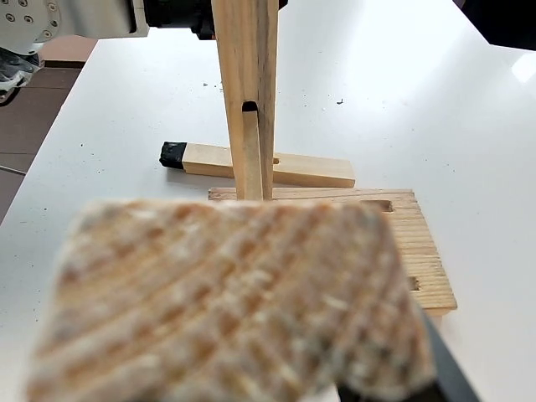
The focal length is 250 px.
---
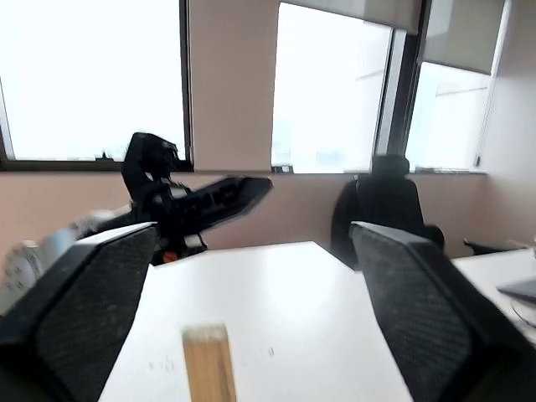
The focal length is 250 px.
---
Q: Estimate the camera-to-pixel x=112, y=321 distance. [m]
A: It's about 0.073 m away.
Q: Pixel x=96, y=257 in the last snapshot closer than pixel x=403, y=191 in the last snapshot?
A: Yes
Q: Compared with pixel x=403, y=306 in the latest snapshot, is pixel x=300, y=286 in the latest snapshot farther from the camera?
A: Yes
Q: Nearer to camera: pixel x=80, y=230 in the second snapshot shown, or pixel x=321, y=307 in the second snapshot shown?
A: That would be pixel x=80, y=230 in the second snapshot shown.
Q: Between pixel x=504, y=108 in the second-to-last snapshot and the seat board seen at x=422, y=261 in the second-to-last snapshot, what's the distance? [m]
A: About 0.400 m.
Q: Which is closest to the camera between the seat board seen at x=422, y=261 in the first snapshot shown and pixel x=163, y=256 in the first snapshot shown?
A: That would be pixel x=163, y=256 in the first snapshot shown.
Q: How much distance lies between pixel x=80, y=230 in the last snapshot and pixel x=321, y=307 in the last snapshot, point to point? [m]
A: Somewhere around 0.538 m.
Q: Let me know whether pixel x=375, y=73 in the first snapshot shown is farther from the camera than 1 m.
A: No
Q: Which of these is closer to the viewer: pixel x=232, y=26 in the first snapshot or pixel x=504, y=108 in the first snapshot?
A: Pixel x=232, y=26 in the first snapshot.
